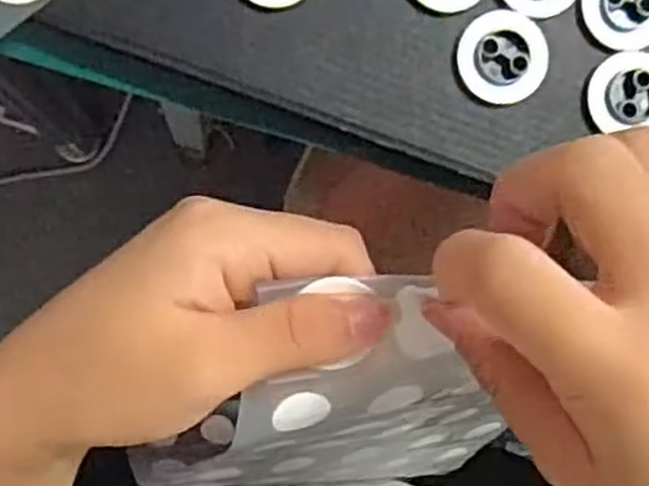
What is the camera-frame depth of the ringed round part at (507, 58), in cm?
25.4
